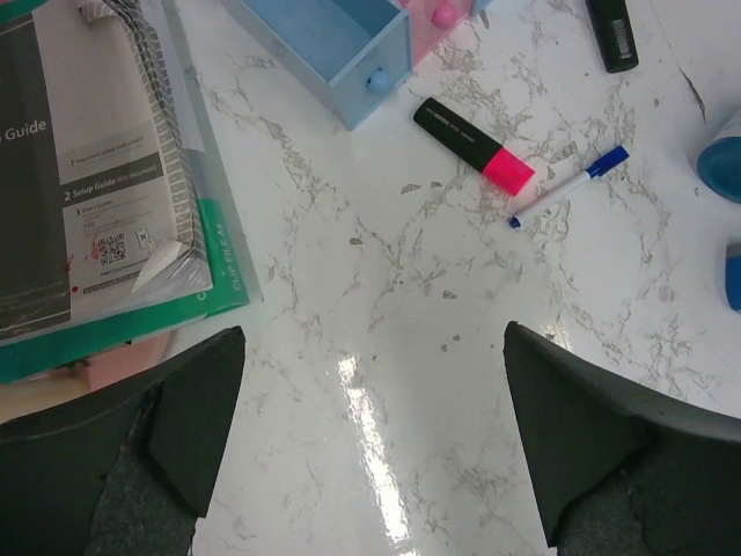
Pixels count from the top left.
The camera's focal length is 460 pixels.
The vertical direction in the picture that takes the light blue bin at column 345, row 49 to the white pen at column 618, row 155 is down.
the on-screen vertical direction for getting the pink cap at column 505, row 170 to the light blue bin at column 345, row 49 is up
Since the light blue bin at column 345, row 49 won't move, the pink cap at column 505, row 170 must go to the left in the image to meet it.
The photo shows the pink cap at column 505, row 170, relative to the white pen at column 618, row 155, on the left.
